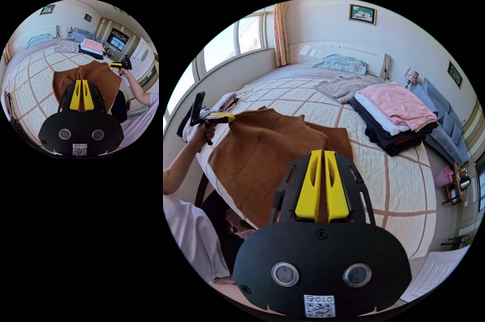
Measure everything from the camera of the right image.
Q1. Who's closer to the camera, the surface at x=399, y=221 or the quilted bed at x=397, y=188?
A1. the surface at x=399, y=221

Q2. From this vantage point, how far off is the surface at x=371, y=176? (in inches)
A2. approximately 9.6 in

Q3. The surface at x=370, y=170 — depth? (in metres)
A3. approximately 0.253 m

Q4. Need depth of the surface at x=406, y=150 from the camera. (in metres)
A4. approximately 0.289 m

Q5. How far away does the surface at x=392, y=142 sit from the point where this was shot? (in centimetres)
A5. approximately 24.3 cm

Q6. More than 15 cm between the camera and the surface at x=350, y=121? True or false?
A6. true

